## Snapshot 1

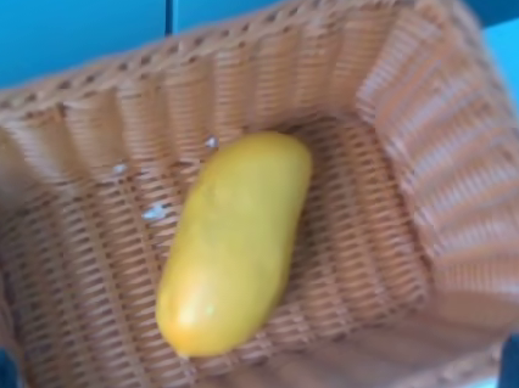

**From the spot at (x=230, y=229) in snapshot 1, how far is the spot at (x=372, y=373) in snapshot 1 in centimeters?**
about 9.4 cm

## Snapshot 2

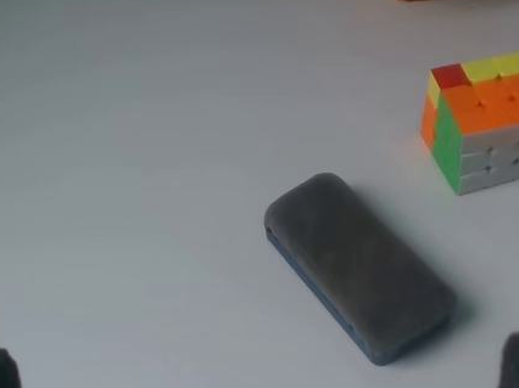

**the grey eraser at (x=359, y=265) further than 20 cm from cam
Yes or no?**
yes

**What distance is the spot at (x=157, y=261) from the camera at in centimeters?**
about 45.0 cm

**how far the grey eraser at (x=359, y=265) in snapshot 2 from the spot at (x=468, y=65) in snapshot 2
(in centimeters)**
about 14.2 cm

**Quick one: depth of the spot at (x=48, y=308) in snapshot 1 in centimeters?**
about 37.8 cm

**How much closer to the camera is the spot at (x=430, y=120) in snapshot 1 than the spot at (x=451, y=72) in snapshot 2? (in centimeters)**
6.0 cm

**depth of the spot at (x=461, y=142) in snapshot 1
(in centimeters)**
about 37.3 cm

